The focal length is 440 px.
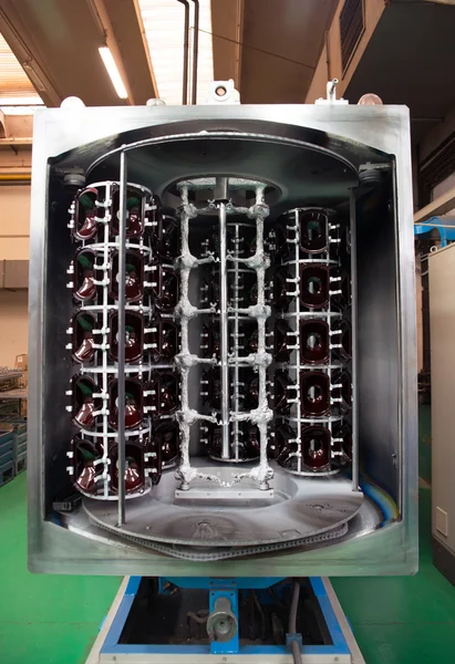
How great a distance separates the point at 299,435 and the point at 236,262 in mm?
805

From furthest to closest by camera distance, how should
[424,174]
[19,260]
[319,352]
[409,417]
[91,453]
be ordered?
1. [19,260]
2. [424,174]
3. [319,352]
4. [91,453]
5. [409,417]

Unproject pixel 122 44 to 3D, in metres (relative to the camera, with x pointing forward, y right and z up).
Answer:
(4.01, -0.96, 2.61)

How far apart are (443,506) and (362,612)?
798 millimetres

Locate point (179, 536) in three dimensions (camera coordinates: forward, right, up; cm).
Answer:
(134, -14, -62)

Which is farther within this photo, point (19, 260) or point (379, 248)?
point (19, 260)

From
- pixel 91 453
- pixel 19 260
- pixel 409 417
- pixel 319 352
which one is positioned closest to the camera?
pixel 409 417

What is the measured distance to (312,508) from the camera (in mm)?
1582

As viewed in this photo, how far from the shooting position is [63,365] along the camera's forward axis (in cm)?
170

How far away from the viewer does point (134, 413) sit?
160 centimetres

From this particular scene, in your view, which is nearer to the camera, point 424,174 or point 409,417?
point 409,417

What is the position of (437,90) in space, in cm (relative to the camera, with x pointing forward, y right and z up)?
(383, 182, 210)

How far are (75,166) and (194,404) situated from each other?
1.33 metres

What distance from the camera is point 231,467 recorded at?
6.45ft

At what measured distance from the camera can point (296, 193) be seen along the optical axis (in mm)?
1942

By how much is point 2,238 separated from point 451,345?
6232 mm

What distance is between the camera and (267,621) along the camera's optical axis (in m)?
1.80

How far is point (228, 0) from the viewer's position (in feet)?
11.5

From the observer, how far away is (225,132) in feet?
4.45

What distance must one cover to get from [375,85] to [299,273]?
8.52ft

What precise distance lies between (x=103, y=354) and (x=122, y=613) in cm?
95

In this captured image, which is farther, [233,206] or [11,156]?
[11,156]

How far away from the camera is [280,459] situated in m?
2.04
